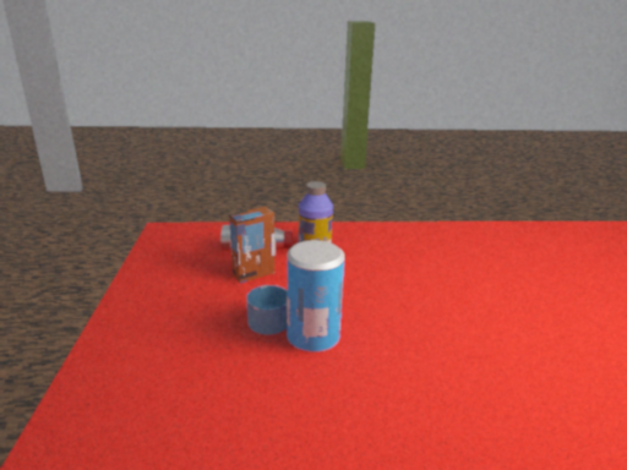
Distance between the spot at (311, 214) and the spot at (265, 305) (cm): 18.1
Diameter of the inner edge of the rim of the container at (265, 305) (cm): 5.3
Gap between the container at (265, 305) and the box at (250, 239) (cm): 7.6
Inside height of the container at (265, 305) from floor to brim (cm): 3.0
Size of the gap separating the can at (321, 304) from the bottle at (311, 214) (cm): 17.9
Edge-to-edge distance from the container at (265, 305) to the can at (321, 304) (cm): 0.5
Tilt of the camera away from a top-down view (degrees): 64
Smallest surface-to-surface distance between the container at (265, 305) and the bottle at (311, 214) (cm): 16.1
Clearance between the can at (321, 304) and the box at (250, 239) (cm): 12.9
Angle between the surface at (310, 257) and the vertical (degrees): 89
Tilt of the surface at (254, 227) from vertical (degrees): 0
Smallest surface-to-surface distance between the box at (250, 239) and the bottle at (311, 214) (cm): 7.1
